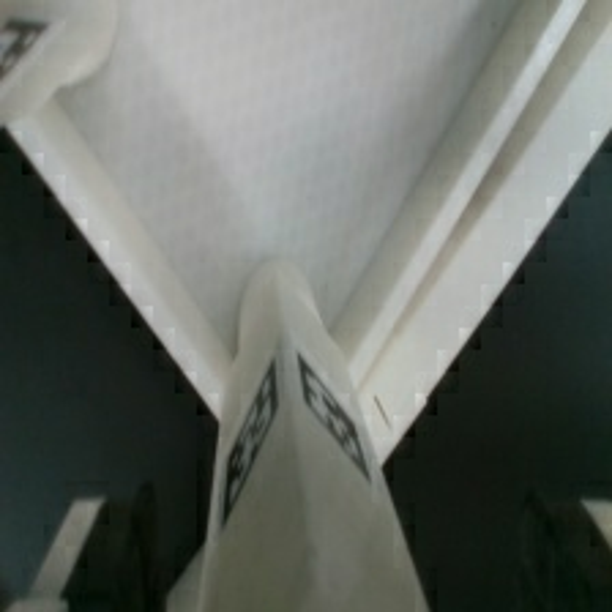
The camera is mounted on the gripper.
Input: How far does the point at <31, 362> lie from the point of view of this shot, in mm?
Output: It's 172 millimeters away.
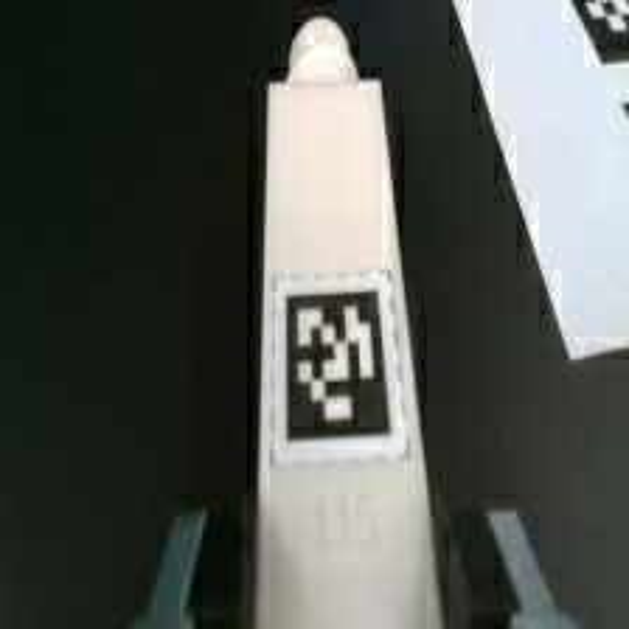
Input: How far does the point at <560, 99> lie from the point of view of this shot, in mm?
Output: It's 163 millimeters away.
